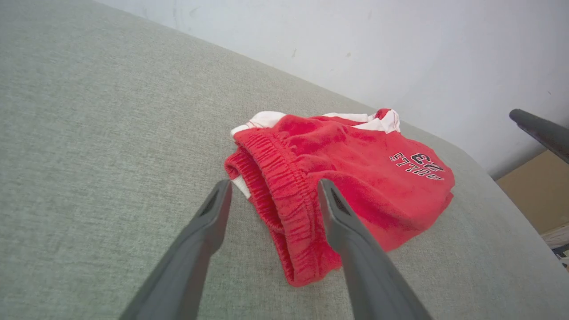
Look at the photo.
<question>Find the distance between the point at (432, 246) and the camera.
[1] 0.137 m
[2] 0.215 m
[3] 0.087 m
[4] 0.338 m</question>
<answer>2</answer>
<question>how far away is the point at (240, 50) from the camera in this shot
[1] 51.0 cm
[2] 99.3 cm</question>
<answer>1</answer>
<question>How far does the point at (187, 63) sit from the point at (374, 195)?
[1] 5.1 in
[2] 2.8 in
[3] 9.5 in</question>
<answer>3</answer>
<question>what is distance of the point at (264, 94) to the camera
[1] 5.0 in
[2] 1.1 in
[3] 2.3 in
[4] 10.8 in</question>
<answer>4</answer>
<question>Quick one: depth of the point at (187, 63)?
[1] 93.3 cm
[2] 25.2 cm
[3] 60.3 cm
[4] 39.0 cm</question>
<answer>2</answer>
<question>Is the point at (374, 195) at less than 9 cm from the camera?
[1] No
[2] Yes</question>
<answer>1</answer>
